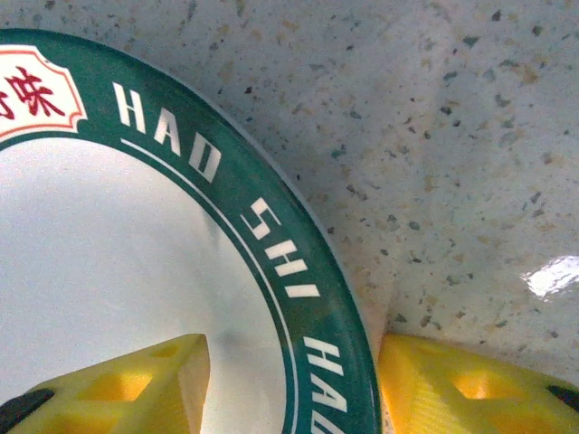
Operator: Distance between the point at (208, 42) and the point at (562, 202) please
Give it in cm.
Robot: Estimated: 8.6 cm.
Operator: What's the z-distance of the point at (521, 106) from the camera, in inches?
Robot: Its depth is about 2.7 in.
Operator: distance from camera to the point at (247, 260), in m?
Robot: Approximately 0.088 m.
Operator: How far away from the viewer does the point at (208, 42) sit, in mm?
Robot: Close to 85 mm.
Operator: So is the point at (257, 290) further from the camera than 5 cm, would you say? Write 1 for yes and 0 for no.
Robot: 1
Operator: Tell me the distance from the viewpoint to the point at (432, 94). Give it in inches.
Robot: About 2.9 in.
